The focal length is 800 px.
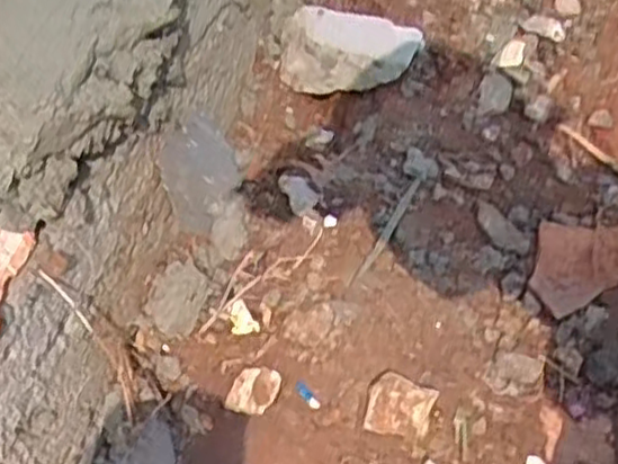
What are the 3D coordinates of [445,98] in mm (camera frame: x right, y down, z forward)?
(124, -122, 735)

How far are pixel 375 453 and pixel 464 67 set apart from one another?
381 millimetres

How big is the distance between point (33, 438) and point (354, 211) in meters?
0.298

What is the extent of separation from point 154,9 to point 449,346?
328mm

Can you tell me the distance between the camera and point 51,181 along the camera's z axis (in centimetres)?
49.7

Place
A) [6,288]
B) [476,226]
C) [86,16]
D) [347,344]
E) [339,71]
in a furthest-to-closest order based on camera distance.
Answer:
1. [339,71]
2. [476,226]
3. [347,344]
4. [86,16]
5. [6,288]

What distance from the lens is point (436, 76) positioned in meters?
0.751

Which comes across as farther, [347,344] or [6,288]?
[347,344]

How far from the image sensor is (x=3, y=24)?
1.692ft

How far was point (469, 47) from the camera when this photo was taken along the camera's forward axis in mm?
769

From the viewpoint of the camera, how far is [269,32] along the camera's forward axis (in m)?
0.808

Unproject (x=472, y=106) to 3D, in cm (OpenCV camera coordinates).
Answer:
(14.8, -11.4, 73.2)

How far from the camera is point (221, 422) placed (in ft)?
1.924

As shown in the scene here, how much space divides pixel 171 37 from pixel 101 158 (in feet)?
0.343

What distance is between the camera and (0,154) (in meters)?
0.473

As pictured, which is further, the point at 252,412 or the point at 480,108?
the point at 480,108

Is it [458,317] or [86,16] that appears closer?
[86,16]

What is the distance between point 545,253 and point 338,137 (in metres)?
0.221

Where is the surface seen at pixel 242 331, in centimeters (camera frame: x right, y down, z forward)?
(-5.1, 7.7, 61.9)

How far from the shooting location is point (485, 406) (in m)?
0.594

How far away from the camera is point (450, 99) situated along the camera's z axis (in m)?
0.732

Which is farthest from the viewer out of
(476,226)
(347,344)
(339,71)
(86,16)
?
(339,71)

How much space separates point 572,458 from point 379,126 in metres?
0.320
